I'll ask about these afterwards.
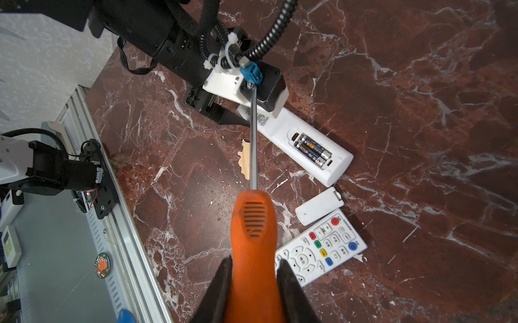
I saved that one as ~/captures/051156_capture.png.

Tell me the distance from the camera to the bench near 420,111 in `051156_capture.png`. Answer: 21.5 centimeters
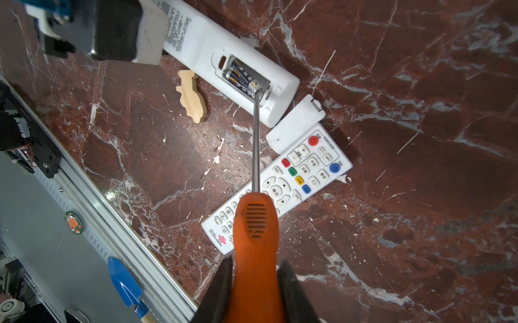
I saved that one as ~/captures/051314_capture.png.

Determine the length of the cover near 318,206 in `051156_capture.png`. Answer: 6.2 centimeters
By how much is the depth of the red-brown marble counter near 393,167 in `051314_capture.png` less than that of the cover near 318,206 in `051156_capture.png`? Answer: 7.3 centimeters
